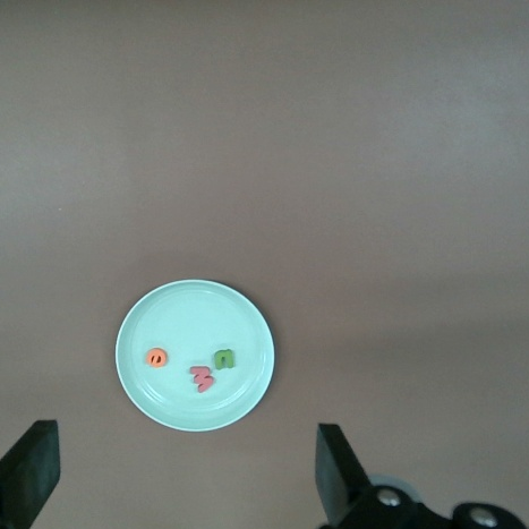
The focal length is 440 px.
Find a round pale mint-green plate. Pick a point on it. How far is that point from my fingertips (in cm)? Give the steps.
Where the fingertips would meet: pixel (191, 433), depth ≈ 16.4 cm
Round pale mint-green plate: pixel (193, 320), depth ≈ 56.0 cm
Ahead = object depth − fingertip depth = 56.0 − 16.4 = 39.6 cm
Right of the fingertips ≈ -2.4 cm
Down from the fingertips ≈ -0.1 cm
Distance = √(ahead² + right² + down²) = √(39.6² + (-2.4)² + (-0.1)²) = 39.7 cm
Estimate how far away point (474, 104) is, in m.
0.514
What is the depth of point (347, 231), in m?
0.541
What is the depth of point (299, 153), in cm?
52.9
